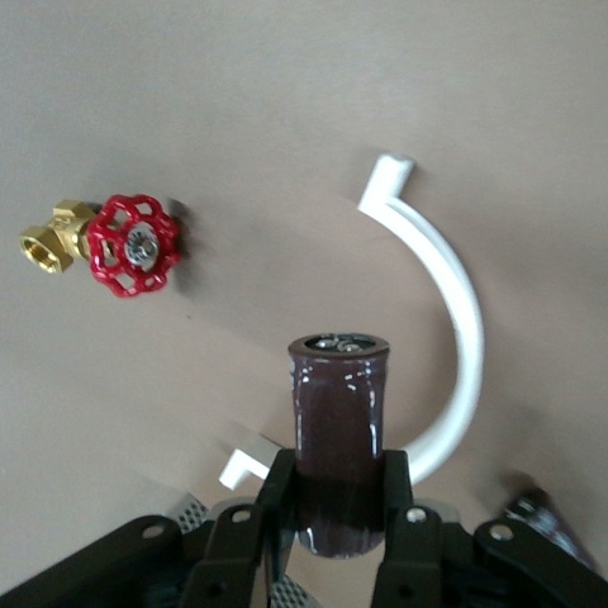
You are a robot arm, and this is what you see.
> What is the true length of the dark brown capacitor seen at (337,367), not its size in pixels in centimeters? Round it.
That's around 7 cm.
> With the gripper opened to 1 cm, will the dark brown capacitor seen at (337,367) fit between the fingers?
no
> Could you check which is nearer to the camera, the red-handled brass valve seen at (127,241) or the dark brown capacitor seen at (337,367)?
The dark brown capacitor is in front.
